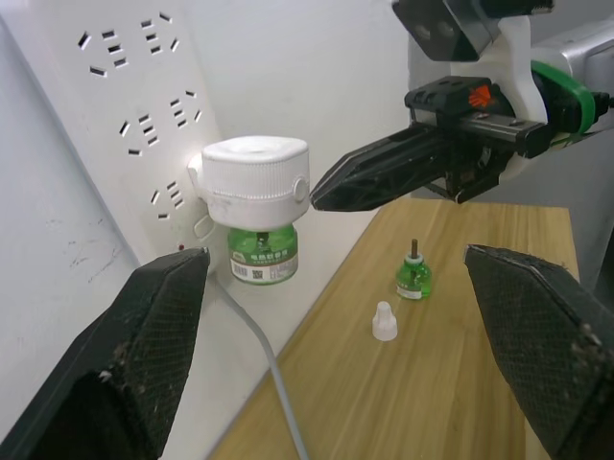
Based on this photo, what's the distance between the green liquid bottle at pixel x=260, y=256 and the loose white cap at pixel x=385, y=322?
They're about 0.239 m apart.
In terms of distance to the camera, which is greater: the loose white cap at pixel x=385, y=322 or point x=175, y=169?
The more distant is the loose white cap at pixel x=385, y=322.
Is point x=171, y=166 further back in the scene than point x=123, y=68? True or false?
True
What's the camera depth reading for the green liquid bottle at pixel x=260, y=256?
Maybe 0.220 m.
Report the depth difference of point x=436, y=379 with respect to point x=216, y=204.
Point x=436, y=379 is farther by 0.160 m.
